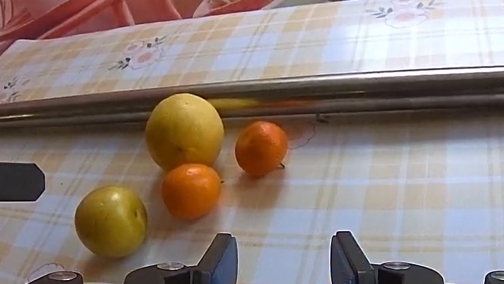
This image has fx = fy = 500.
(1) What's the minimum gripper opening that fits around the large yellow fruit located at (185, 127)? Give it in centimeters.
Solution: Close to 5.4 centimeters.
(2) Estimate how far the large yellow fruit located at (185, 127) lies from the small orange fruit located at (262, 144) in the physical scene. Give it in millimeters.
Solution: Roughly 52 millimeters.
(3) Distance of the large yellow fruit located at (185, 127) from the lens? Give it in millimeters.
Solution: About 319 millimeters.
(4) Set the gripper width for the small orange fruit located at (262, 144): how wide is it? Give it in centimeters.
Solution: The small orange fruit located at (262, 144): about 3.5 centimeters.
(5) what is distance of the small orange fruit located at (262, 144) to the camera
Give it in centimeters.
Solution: The camera is 31.5 centimeters from the small orange fruit located at (262, 144).
